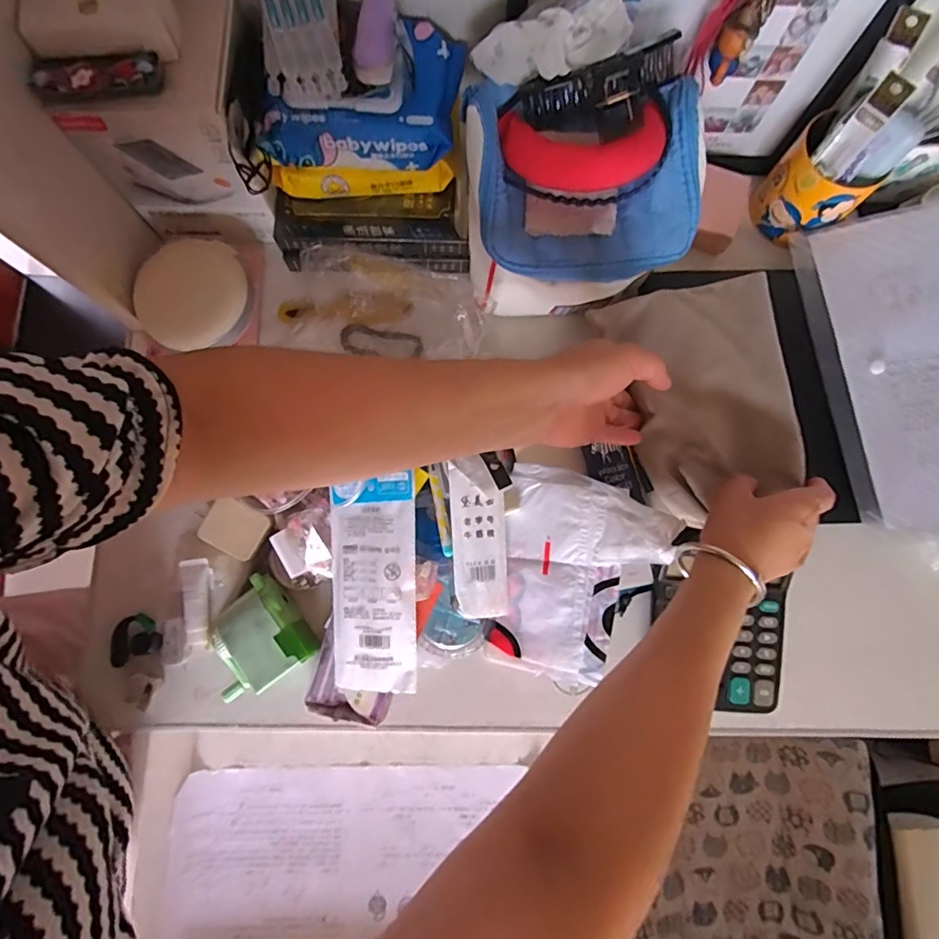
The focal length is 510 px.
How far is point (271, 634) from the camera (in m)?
0.424
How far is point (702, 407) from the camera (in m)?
0.423
